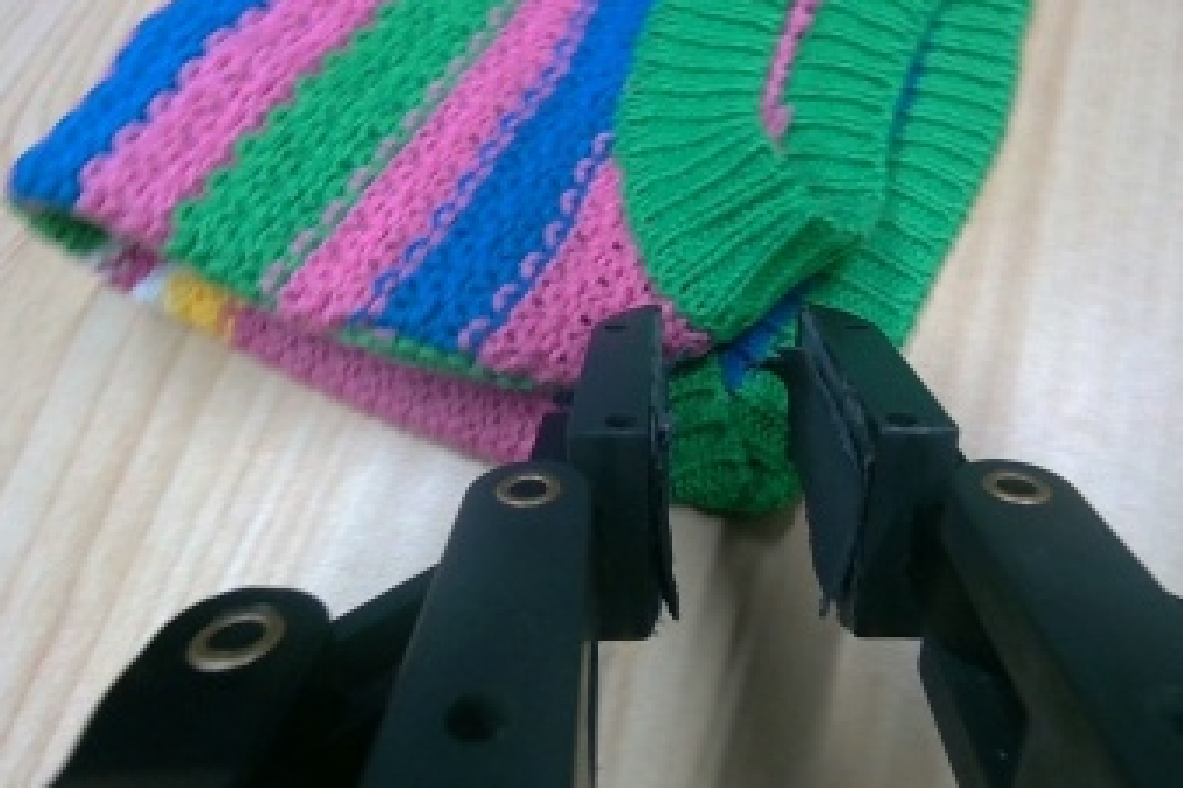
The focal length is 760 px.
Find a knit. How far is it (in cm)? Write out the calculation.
Location: (400, 166)
Opposite edges: (57, 238), (950, 238)
Apparent size = 950 - 57 = 893 px
Actual size ≈ 14.9 cm
Depth = focal length · actual size / apparent size = 760 · 14.9 / 893 = 12.7 cm
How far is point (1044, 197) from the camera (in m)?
0.124
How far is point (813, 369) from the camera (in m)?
0.091
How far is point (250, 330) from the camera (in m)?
0.126
